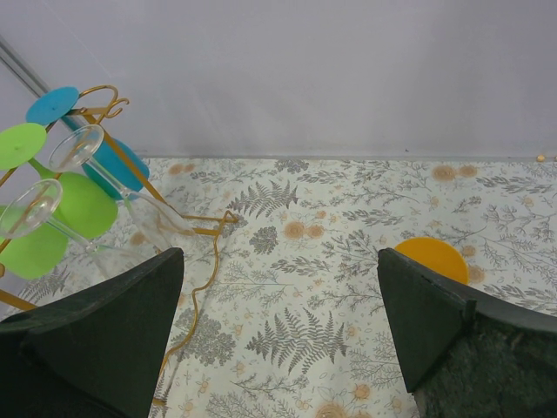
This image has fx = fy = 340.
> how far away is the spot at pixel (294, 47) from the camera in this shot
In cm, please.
55.6
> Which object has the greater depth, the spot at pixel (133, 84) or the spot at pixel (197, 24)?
spot at pixel (133, 84)
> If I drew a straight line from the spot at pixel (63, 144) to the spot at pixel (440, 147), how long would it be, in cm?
60.7
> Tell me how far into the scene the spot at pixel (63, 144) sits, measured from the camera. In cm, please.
39.1
